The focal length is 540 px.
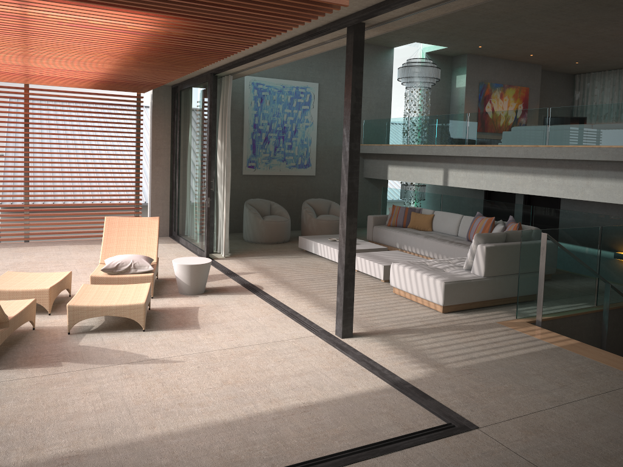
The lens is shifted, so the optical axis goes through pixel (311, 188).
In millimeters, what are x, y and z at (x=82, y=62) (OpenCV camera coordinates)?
(-2821, -1553, 6621)

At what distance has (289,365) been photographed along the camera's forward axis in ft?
14.6

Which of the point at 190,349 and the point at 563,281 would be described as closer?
the point at 190,349

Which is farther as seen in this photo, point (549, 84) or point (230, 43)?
point (549, 84)

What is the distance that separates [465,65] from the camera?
43.6ft

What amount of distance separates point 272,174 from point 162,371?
7542 millimetres

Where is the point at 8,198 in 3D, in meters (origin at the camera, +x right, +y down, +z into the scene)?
(-6.77, 0.23, 12.03)

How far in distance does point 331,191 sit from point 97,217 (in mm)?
5024

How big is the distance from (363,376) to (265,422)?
3.45ft

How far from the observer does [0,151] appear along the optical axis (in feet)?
30.4

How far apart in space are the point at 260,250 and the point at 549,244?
495 centimetres

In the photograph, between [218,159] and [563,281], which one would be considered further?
[218,159]

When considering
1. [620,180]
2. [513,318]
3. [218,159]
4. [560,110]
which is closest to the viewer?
[513,318]

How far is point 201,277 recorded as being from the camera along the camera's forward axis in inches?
255

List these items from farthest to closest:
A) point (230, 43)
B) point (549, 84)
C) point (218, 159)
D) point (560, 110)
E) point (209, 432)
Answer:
point (549, 84) > point (218, 159) > point (560, 110) > point (230, 43) > point (209, 432)

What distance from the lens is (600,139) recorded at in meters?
7.34

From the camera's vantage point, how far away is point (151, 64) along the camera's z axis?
6576 mm

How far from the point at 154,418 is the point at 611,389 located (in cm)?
341

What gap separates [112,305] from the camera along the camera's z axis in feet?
16.5

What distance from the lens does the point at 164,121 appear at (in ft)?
34.3

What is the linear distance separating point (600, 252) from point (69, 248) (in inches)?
317

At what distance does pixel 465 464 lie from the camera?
3.07 meters

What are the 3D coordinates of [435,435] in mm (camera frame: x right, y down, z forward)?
(779, 1550, 3368)
